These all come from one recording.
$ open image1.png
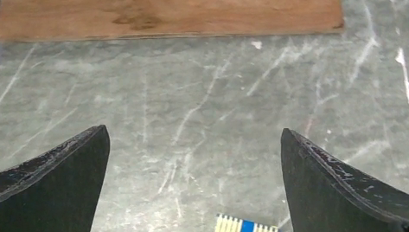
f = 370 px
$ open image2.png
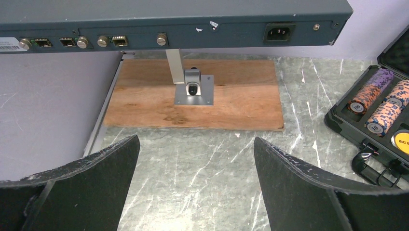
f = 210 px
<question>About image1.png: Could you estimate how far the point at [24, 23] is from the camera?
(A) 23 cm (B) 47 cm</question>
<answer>B</answer>
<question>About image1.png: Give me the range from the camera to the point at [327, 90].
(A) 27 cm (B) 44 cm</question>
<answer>B</answer>
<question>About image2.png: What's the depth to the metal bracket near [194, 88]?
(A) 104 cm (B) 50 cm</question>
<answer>B</answer>
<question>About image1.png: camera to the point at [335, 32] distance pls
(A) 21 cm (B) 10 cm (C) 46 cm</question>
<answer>C</answer>
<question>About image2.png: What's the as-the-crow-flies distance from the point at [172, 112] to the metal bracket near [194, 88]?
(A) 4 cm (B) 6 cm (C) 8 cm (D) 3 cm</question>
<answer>C</answer>
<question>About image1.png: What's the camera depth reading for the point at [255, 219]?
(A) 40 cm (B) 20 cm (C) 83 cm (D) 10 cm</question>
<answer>A</answer>
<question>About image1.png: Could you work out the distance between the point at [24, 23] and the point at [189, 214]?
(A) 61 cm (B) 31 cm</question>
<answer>B</answer>
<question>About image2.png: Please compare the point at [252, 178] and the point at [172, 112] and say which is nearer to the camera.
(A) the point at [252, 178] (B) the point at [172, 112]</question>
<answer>A</answer>
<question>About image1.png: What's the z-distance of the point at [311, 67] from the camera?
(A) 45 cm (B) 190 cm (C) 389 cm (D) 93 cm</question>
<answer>A</answer>
